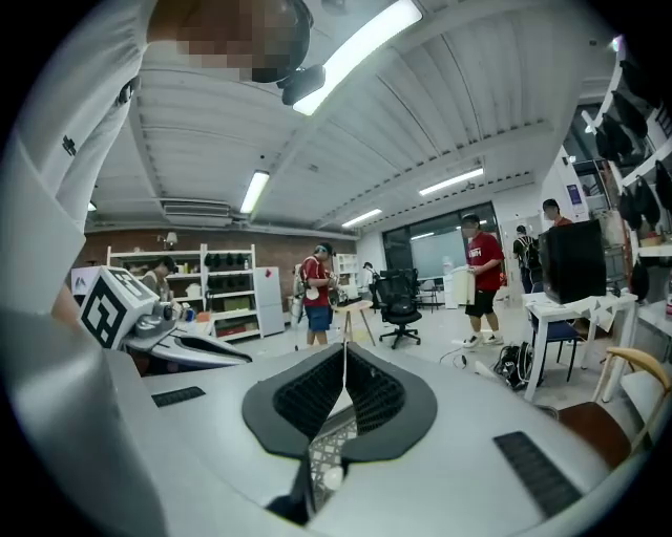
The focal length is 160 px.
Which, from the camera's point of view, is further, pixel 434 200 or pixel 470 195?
pixel 434 200

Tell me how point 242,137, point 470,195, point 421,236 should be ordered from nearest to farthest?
point 242,137, point 470,195, point 421,236

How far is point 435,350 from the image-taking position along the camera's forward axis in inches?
71.34

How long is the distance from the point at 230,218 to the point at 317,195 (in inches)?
78.42

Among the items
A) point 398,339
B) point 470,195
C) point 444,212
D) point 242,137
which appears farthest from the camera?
point 444,212

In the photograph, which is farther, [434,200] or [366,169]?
[434,200]

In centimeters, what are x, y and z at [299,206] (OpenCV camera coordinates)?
(-103.2, -147.0, 361.6)

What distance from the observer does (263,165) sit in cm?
205.9

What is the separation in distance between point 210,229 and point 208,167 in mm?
1832

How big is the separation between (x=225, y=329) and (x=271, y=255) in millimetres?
2179

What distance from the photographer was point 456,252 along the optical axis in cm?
381.1

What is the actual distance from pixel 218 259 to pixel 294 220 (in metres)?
2.395

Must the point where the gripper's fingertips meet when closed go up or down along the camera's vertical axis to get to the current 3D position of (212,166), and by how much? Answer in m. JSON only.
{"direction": "up", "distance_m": 1.577}

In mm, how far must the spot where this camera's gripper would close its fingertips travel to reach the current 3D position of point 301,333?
3630

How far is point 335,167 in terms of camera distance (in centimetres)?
239.2

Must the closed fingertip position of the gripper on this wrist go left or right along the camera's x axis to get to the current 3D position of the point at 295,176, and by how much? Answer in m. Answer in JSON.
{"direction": "left", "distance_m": 0.815}

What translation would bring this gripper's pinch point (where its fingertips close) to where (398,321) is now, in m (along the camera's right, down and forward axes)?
(0.800, 0.723, 2.023)

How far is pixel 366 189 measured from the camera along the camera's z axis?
3.181 m

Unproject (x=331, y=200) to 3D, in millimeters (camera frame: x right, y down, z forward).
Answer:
(-268, -1561, 3572)

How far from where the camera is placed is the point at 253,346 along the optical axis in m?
2.650

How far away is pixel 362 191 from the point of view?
3258mm

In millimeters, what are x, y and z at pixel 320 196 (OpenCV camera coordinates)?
(-481, -1550, 3306)

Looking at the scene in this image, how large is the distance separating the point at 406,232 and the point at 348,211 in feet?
7.335

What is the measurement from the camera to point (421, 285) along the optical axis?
4115mm

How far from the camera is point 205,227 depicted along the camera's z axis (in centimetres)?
299.1

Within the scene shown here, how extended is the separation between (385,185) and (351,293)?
10.810 feet
